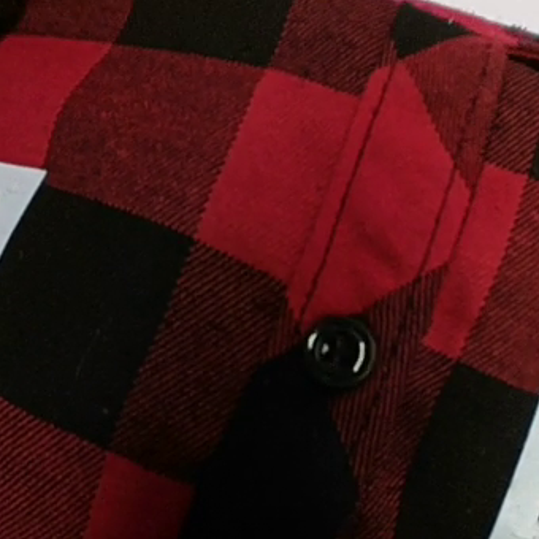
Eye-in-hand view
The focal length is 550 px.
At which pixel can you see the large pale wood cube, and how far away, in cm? I can't spot any large pale wood cube.
